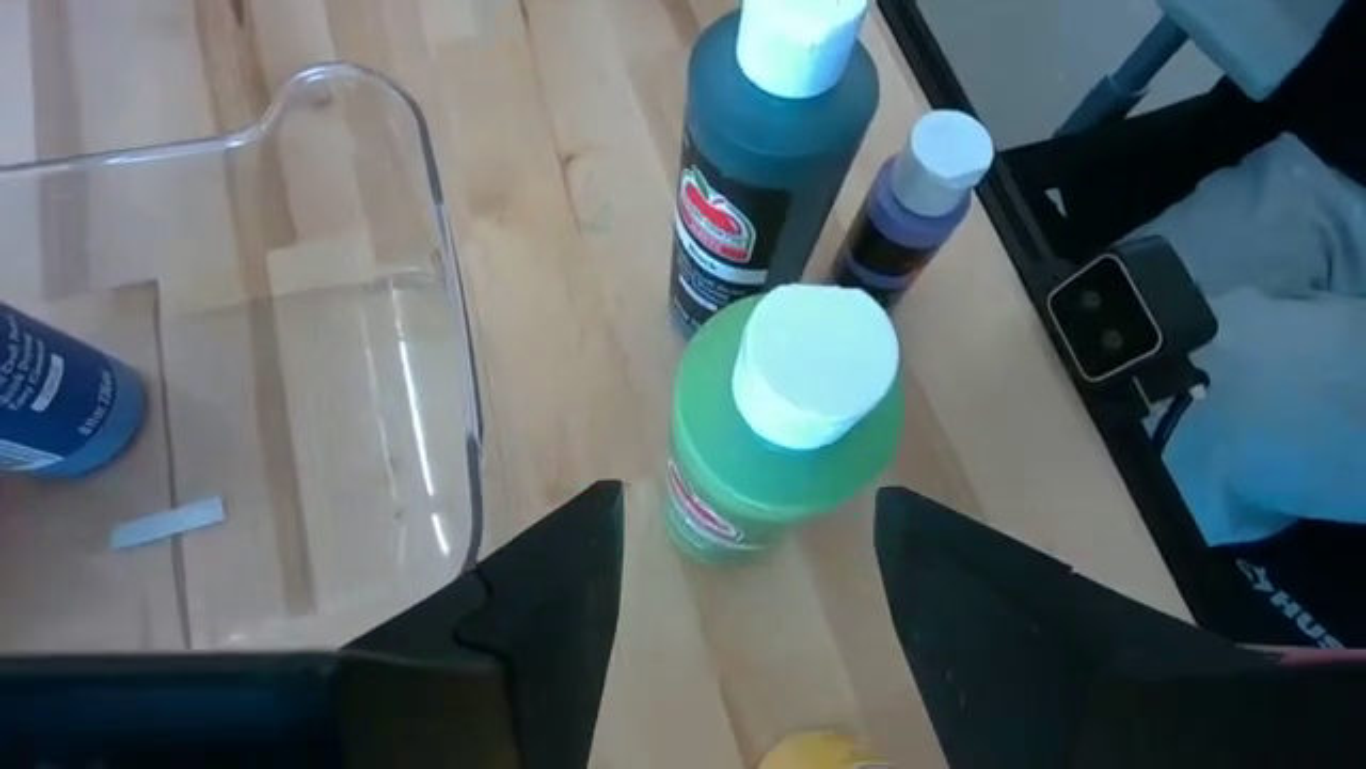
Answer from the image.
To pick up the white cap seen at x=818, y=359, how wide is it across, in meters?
0.027 meters or so.
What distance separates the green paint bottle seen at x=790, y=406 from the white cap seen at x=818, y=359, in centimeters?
I get 1.0 centimeters.
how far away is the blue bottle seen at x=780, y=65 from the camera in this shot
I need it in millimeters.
Its depth is about 158 millimeters.
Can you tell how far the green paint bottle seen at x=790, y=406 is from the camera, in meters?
About 0.118 meters from the camera.
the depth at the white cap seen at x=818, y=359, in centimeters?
12.0 centimeters or so.
